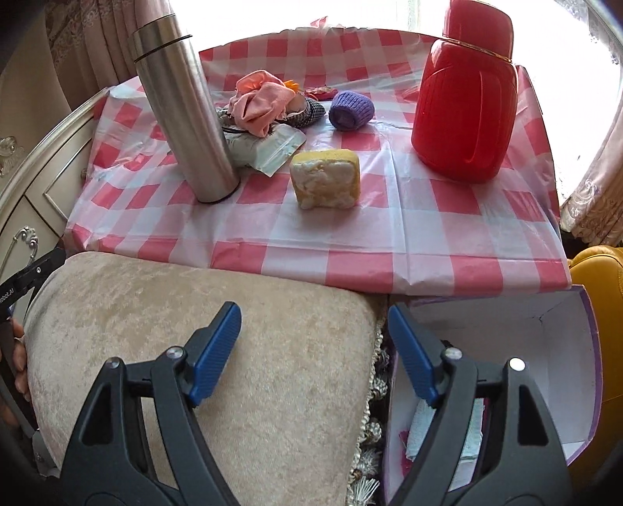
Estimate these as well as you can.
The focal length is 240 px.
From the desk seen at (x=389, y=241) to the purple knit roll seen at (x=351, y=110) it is 8 inches.
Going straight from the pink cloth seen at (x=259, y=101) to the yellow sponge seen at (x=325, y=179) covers 5 inches.
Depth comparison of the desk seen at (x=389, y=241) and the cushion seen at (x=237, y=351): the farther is the desk.
